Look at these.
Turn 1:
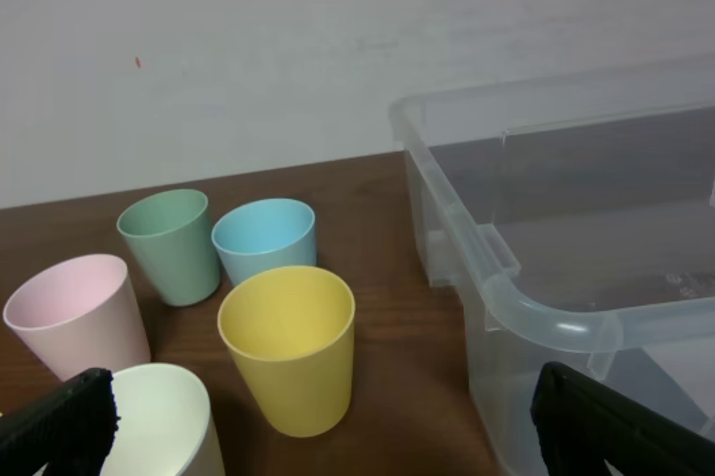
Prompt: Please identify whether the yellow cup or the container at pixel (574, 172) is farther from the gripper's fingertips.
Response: the container

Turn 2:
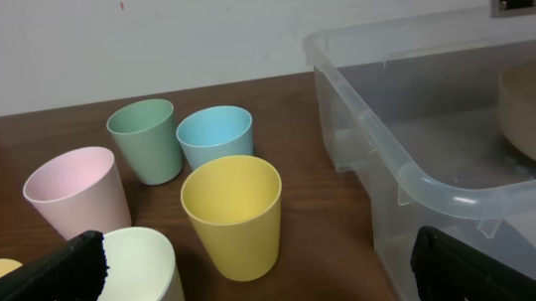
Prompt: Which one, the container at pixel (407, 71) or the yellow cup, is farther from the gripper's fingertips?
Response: the container

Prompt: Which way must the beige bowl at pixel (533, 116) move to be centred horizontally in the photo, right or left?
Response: left

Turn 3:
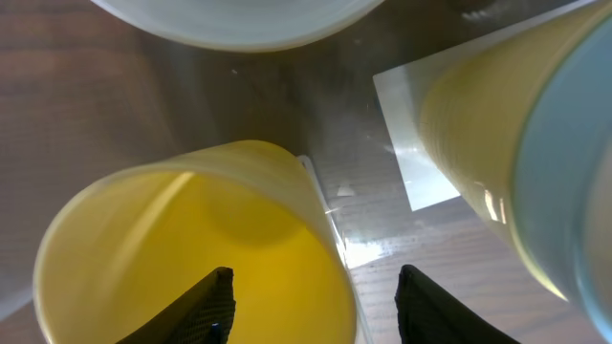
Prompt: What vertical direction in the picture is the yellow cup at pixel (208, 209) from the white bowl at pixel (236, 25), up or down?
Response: down

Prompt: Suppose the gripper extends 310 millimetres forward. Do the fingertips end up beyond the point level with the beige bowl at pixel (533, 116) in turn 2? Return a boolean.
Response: true

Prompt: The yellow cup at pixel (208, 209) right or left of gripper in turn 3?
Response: left

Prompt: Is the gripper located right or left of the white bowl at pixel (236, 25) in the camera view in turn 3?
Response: right

